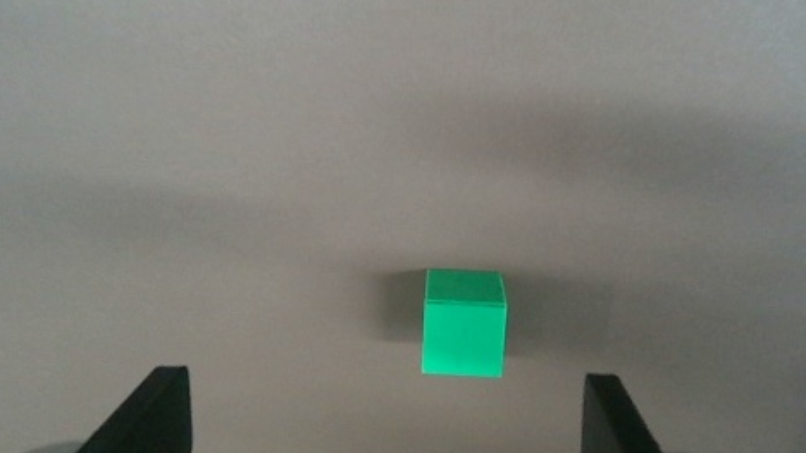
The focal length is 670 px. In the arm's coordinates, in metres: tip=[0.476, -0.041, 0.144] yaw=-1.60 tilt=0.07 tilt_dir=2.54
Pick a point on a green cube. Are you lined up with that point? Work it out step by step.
Green cube: at (464, 324)
Spot straight below the gripper: (418, 253)
Error right in the image ≈ 0.020 m
Error up in the image ≈ -0.018 m
Image right, in the arm's axes = (cos(yaw), sin(yaw)) = (cos(-1.60), sin(-1.60)) = (-0.029, -1.000)
Image up, in the arm's axes = (-sin(yaw), cos(yaw)) = (1.000, -0.029)
Move = error right * image right + error up * image up = 0.020 * (-0.029, -1.000) + (-0.018) * (1.000, -0.029) = (-0.019, -0.019) m
Goal = tip + move = (0.476, -0.041) + (-0.019, -0.019) = (0.457, -0.060) m
Distance to move = sqrt((-0.019)^2 + (-0.019)^2) = 0.027 m
Lined up (within 0.02 m)? 0.027 >= 0.02, so no
